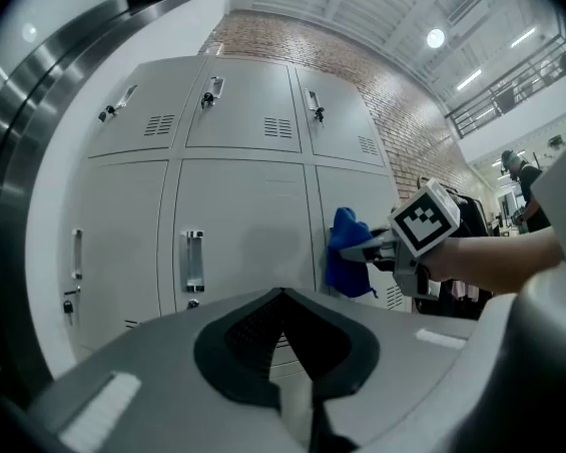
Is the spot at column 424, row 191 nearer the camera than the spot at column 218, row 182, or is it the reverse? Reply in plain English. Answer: Weighing the spot at column 424, row 191 against the spot at column 218, row 182 for camera distance, the nearer is the spot at column 424, row 191.
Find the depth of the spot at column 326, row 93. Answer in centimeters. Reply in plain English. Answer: The spot at column 326, row 93 appears at a camera distance of 41.1 centimetres.
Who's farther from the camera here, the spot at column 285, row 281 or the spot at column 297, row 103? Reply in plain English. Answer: Of the spot at column 285, row 281 and the spot at column 297, row 103, the one farther from the camera is the spot at column 297, row 103.
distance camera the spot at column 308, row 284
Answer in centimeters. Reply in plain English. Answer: In camera coordinates, the spot at column 308, row 284 has a depth of 28.4 centimetres.
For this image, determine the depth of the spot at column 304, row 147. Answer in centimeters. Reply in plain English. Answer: The spot at column 304, row 147 sits 33.7 centimetres from the camera.
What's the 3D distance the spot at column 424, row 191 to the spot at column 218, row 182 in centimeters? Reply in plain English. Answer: Measured point to point, the spot at column 424, row 191 and the spot at column 218, row 182 are 32.1 centimetres apart.
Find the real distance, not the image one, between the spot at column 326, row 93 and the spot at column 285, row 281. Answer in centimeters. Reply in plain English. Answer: Straight-line distance, the spot at column 326, row 93 to the spot at column 285, row 281: 60.4 centimetres.
